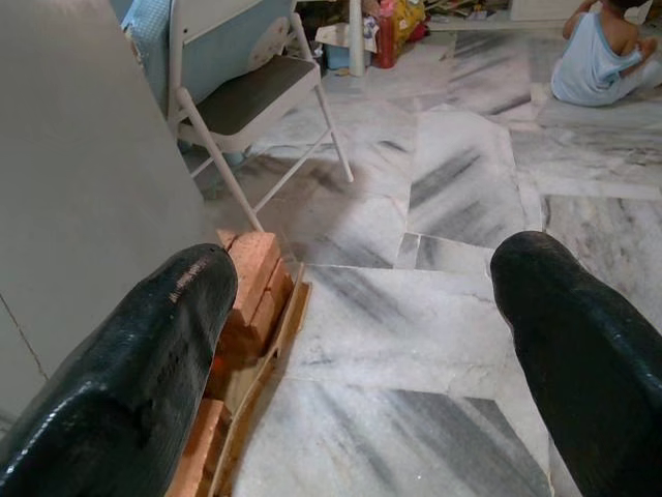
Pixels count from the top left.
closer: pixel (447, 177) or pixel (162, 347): pixel (162, 347)
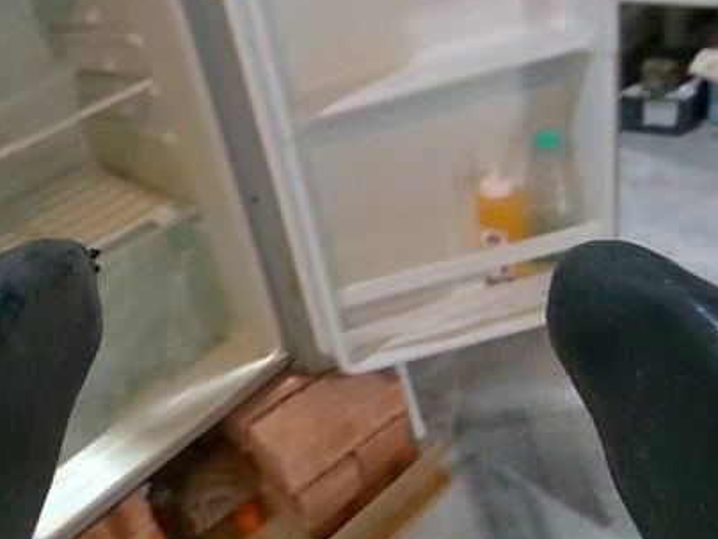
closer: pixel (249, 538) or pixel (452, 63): pixel (452, 63)
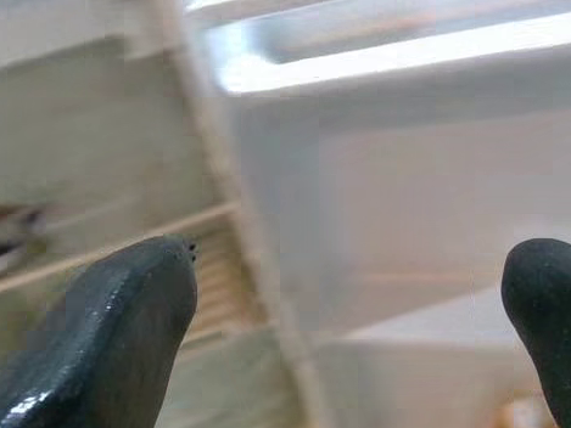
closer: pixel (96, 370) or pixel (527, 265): pixel (96, 370)
